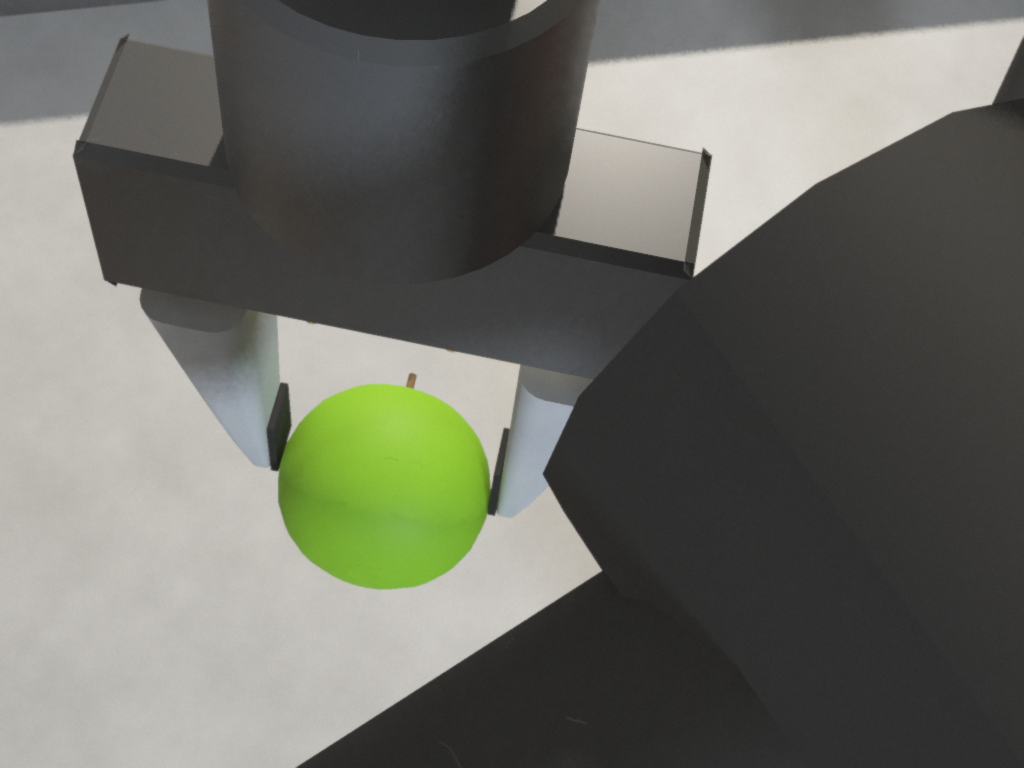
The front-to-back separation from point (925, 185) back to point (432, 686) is 0.05m.
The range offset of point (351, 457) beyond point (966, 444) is 0.25m.
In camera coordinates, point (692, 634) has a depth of 0.23m.
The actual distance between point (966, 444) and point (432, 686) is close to 0.10m.
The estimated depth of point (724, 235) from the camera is 0.92m.
